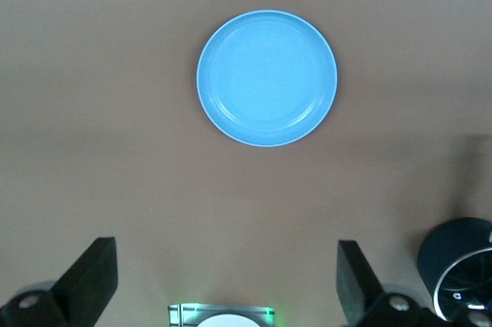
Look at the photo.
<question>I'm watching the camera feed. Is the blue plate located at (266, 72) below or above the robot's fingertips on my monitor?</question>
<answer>above</answer>
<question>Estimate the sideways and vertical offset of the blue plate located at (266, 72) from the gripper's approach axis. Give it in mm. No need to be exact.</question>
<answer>31 right, then 74 up</answer>
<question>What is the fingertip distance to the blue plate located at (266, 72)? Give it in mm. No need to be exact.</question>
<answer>399</answer>
